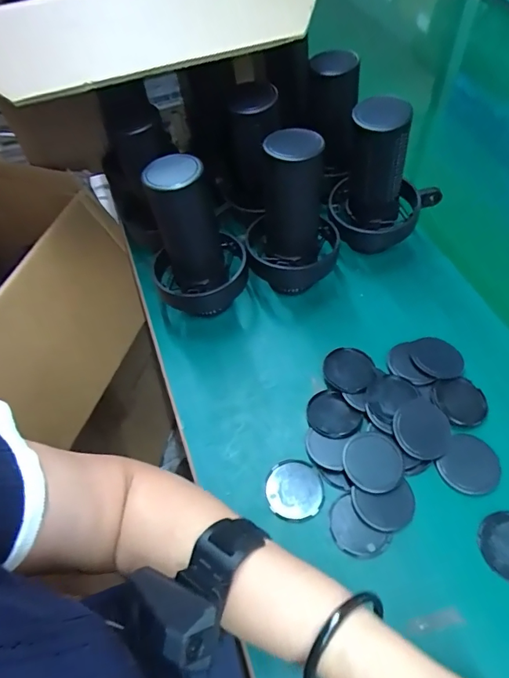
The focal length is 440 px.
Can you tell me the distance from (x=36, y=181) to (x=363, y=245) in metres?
0.456

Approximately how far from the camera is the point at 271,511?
0.370 m

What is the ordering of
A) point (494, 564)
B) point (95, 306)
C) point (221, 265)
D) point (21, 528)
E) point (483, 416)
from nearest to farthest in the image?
point (21, 528) < point (494, 564) < point (483, 416) < point (221, 265) < point (95, 306)

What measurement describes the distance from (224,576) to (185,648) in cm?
4.9

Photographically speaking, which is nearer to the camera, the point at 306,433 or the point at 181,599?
the point at 181,599

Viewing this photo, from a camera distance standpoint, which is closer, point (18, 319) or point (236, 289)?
point (236, 289)

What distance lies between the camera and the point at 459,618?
32.1cm

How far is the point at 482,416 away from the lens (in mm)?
399

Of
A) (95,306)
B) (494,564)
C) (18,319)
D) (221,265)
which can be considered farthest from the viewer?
(95,306)

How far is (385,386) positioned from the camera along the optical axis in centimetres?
41.4

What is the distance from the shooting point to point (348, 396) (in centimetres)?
41.8

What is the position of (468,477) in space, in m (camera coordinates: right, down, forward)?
(0.180, 0.117, 0.372)

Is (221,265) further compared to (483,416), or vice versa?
(221,265)

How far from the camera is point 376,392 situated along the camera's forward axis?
1.356 feet

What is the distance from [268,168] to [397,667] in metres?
0.398

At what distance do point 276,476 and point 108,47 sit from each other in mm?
648

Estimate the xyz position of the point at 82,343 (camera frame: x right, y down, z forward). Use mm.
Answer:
(-227, 6, 581)

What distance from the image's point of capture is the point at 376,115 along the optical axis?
400mm

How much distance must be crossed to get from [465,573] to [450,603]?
0.025 metres

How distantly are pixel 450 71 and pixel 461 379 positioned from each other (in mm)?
1077

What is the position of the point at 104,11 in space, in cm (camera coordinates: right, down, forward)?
(-18.0, -39.3, 53.0)

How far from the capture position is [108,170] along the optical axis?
22.40 inches

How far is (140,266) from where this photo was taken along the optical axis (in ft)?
1.741
